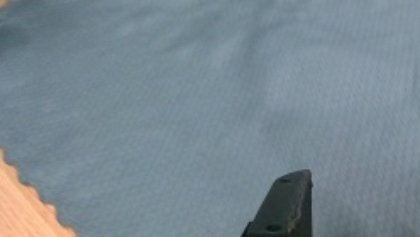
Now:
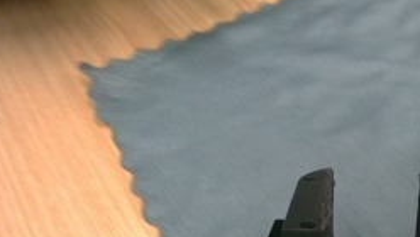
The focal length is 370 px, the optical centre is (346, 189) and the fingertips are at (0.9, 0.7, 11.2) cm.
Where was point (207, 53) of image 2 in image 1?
[52, 5]
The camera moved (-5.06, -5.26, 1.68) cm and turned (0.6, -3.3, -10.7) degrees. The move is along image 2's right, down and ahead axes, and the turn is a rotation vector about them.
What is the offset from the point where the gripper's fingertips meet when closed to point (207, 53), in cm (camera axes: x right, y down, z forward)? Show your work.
Match in image 1: (52, 5)
Lens distortion: small
Corrected for the turn = (52, 5) rotated by (-0.6, 3.3, 10.7) degrees = (123, -30)
Shift in x = 123 - 207 = -84 px
Pixels from centre = 123 - 346 = -223 px
Depth = (focal length * move right - pixels from centre * move ahead) / shift = (370 * (-5.06) - (-223) * 1.68) / (-84) = (-1872.2 - (-374.64)) / (-84) = -1497.56 / (-84) = 17.8 cm
Right of the camera = (x - centre x) * depth / focal length = (207 - 346) * 17.8 / 370 = -6.7 cm
Down from the camera = (y - centre y) * depth / focal length = (53 - 189) * 17.8 / 370 = -6.5 cm
Offset = (right, down, depth) - fingertips = (-6.7, -6.5, 17.8) - (0.9, 0.7, 11.2) = (-7.6, -7.2, 6.6) cm
Between the fingers? no
